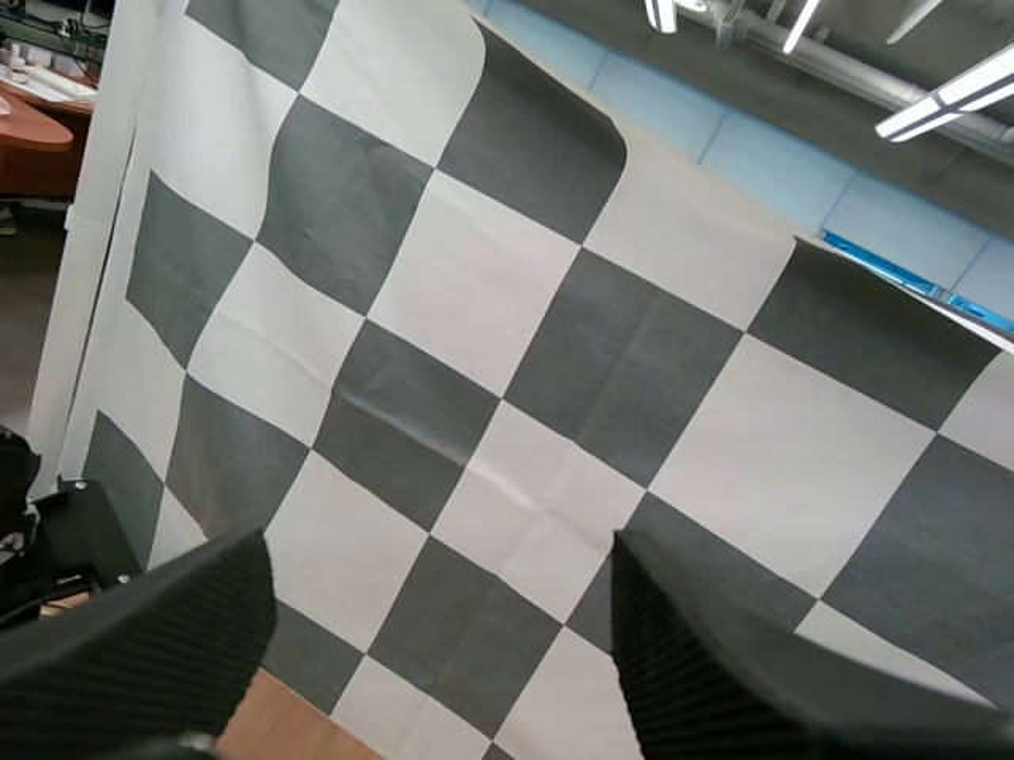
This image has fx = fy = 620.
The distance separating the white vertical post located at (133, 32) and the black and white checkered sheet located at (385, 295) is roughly 14.8 inches.
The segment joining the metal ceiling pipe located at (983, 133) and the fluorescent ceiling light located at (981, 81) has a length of 53.7 inches.
